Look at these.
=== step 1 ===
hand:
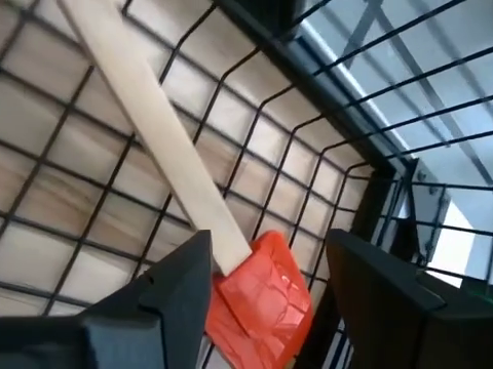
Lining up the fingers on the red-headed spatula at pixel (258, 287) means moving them 0cm to the left and 6cm down.
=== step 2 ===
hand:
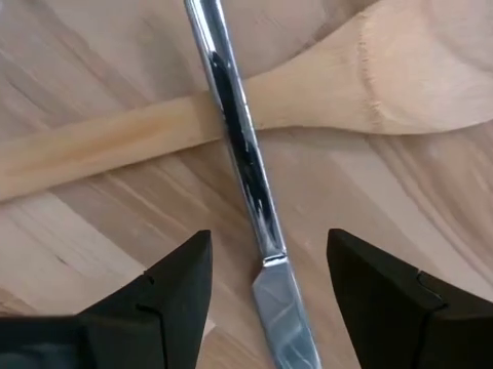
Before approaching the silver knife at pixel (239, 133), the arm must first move 1cm to the left and 3cm up.
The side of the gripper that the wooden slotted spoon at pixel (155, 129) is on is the left.
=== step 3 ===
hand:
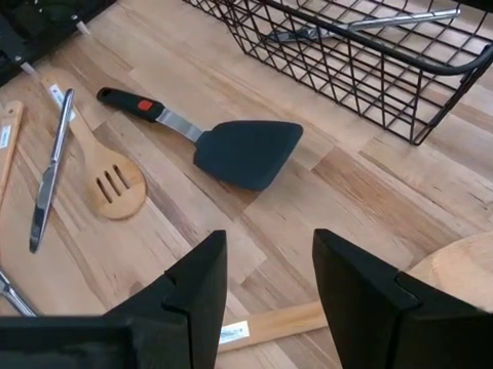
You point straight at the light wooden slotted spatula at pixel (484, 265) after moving 17cm to the right and 9cm down.
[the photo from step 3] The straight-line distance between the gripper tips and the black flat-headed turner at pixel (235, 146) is 23cm.
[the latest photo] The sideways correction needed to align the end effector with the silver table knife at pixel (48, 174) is 25cm to the left.
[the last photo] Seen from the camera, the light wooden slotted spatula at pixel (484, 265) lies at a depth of 25cm.
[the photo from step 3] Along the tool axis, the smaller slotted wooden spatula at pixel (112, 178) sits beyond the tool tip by 25cm.
